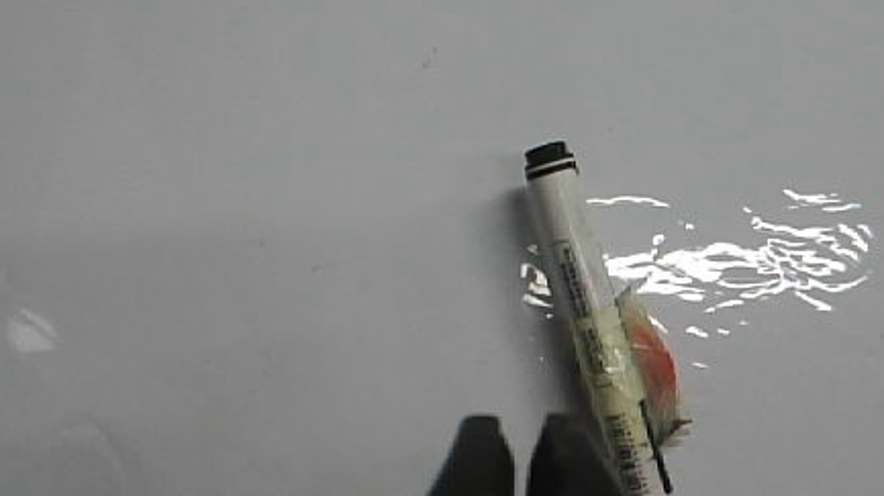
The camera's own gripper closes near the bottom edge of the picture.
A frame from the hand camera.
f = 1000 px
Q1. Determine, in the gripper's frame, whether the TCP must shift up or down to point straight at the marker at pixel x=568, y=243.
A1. down

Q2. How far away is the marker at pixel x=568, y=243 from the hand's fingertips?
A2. 0.182 meters

